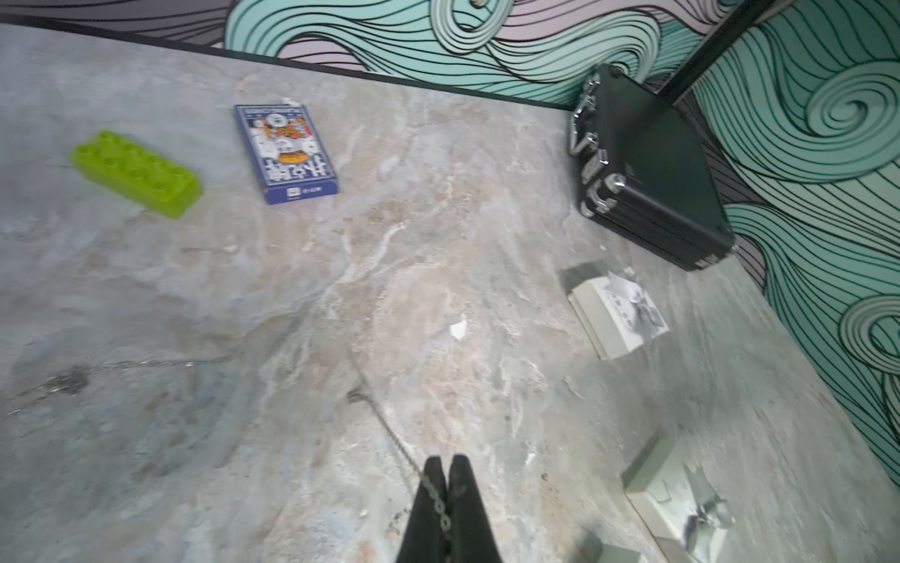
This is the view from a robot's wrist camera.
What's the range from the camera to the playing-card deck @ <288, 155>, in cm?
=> Approximately 27.1 centimeters.
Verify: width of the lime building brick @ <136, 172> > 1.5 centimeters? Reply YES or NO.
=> YES
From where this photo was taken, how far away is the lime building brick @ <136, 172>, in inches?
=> About 8.6 inches.
